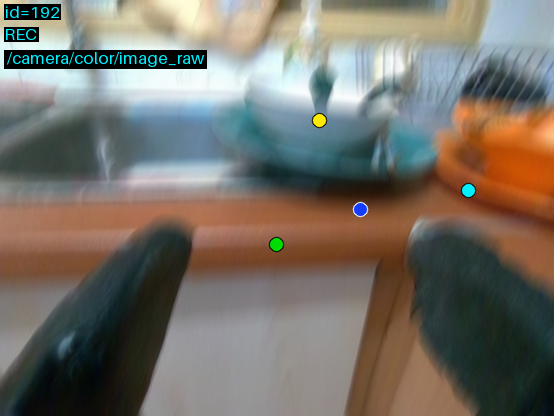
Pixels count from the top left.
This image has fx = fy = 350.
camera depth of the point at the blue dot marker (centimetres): 29.0
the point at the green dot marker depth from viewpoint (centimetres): 25.7
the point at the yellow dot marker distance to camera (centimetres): 30.1
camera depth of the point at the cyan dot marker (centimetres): 32.8
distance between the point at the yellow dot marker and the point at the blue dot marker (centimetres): 8.6
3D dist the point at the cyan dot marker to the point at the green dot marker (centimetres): 20.1
